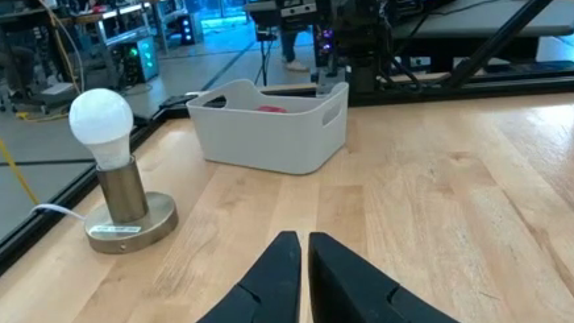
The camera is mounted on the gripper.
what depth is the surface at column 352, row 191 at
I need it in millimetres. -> About 487mm from the camera.
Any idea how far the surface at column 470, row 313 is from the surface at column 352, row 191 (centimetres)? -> Close to 19.8cm.
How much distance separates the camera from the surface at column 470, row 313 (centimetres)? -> 31.4cm from the camera.
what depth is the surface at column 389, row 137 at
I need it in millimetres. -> It's roughly 622mm from the lens.
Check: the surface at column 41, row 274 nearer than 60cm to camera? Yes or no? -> Yes.
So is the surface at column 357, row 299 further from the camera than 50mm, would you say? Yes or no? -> Yes.
